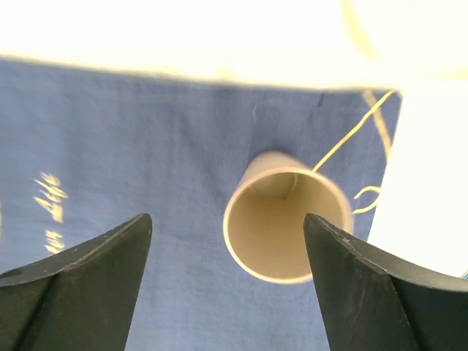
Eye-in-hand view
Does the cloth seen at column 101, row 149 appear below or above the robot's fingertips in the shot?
Above.
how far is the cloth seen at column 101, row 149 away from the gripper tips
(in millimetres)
~224 millimetres.
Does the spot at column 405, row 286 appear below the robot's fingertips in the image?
Yes.
